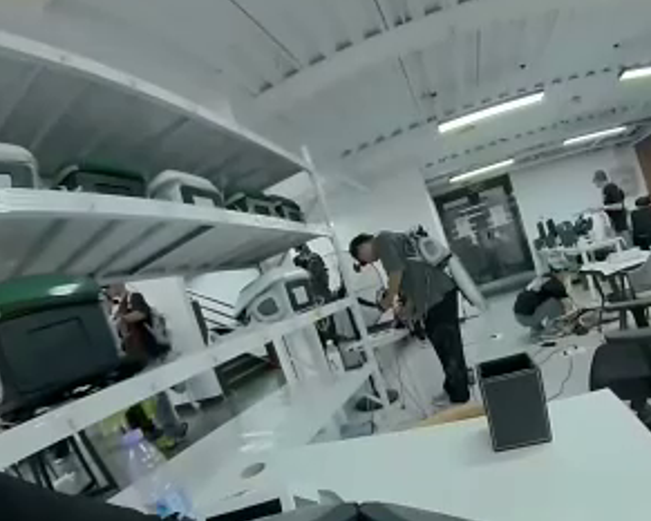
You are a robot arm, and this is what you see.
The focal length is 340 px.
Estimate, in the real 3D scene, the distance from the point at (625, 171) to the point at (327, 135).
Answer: 4.2 m
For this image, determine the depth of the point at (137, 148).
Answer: 1.2 m
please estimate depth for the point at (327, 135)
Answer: 3.8 m
